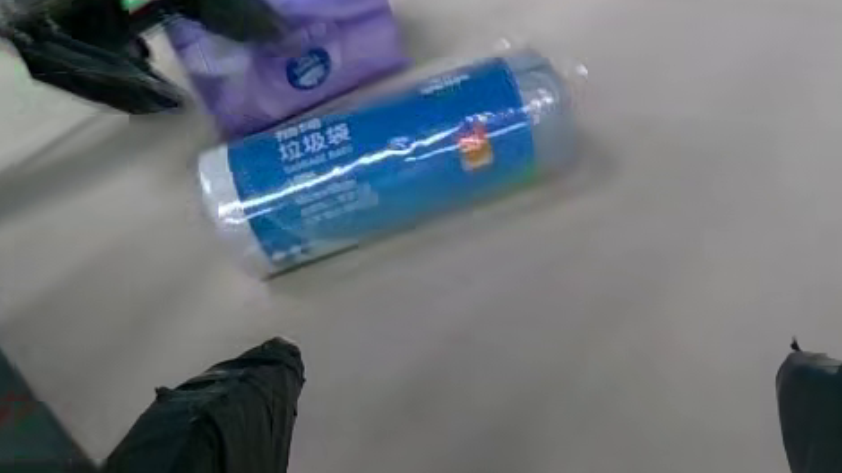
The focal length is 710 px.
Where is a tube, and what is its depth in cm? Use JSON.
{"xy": [386, 154], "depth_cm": 27.4}
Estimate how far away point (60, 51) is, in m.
0.303
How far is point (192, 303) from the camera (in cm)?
30.8
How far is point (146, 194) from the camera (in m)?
0.383
